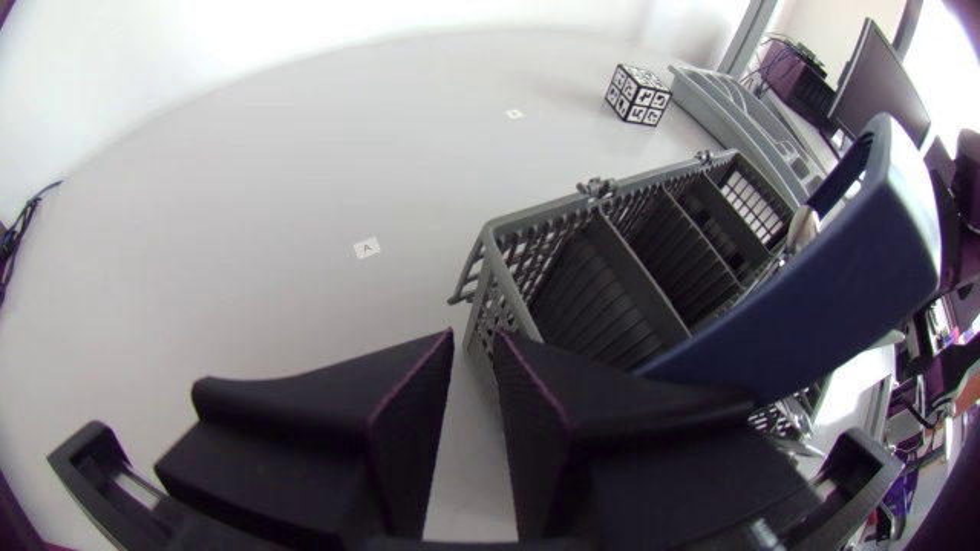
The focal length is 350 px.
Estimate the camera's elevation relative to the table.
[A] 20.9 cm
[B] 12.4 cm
A
